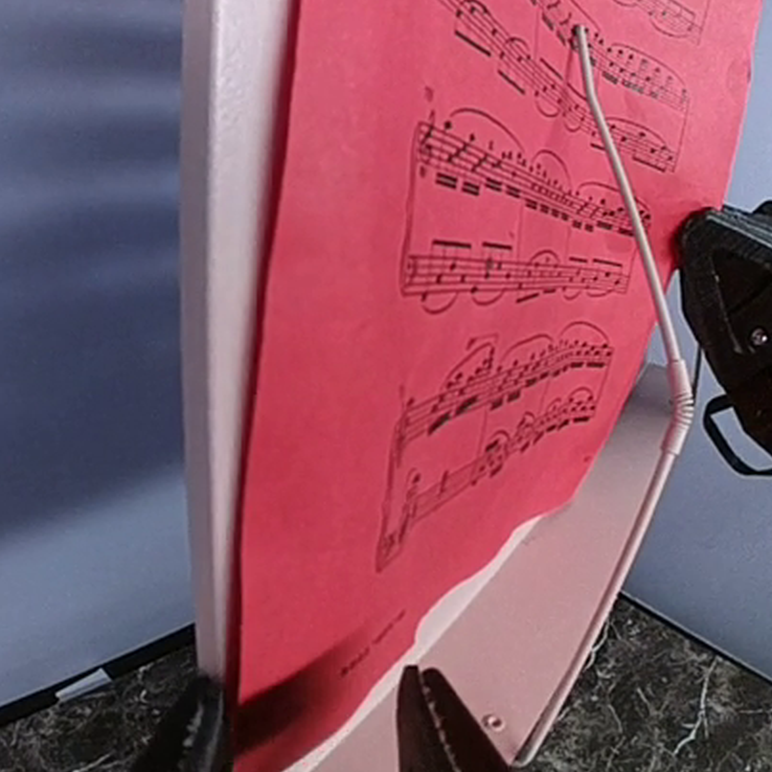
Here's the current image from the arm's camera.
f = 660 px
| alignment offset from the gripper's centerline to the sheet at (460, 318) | right 0.028 meters and up 0.042 meters |
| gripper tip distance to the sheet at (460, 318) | 0.074 meters |
